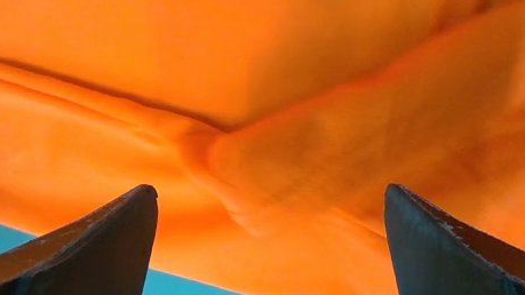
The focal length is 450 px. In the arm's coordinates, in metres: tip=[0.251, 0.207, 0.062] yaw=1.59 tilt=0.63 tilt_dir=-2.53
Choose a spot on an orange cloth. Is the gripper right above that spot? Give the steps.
Orange cloth: pixel (252, 37)
Spot straight below the gripper: (297, 162)
Error right in the image ~ -0.028 m
Error up in the image ~ 0.043 m
Image right, in the arm's axes = (cos(yaw), sin(yaw)) = (cos(1.59), sin(1.59)) = (-0.019, 1.000)
Image up, in the arm's axes = (-sin(yaw), cos(yaw)) = (-1.000, -0.019)
Move = error right * image right + error up * image up = -0.028 * (-0.019, 1.000) + 0.043 * (-1.000, -0.019) = (-0.042, -0.029) m
Goal = tip + move = (0.251, 0.207) + (-0.042, -0.029) = (0.209, 0.178) m
Length of the move = sqrt((-0.042)**2 + (-0.029)**2) = 0.051 m
Lined up (within 0.02 m)? 0.051 >= 0.02, so no
